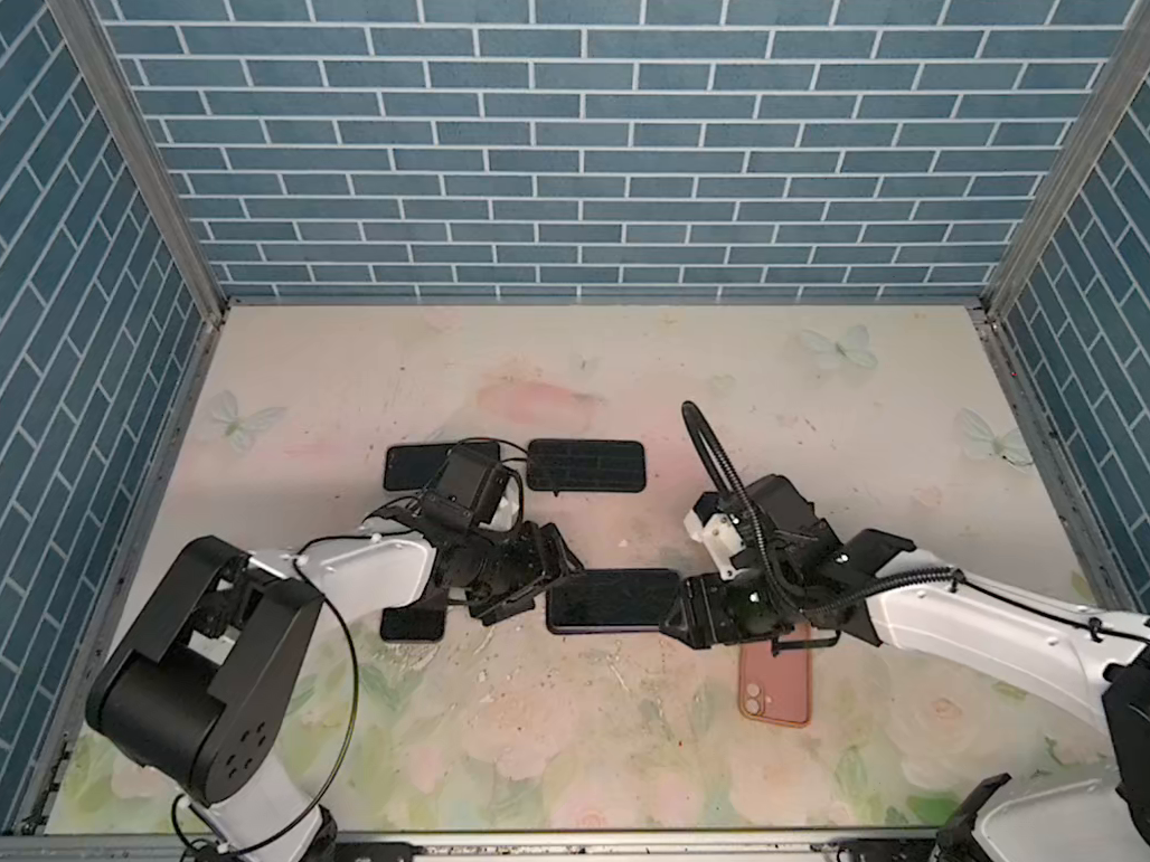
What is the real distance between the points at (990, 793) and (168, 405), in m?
1.076
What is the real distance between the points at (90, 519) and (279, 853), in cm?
52.9
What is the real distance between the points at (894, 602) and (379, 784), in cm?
53.5
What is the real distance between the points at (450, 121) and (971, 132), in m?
0.667
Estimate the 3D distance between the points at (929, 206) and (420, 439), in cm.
76.7
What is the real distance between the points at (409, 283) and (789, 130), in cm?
59.2
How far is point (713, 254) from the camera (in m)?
1.212
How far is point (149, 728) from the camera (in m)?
0.462
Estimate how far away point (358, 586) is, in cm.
57.9
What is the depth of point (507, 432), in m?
1.091
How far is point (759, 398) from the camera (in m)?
1.122
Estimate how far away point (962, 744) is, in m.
0.842
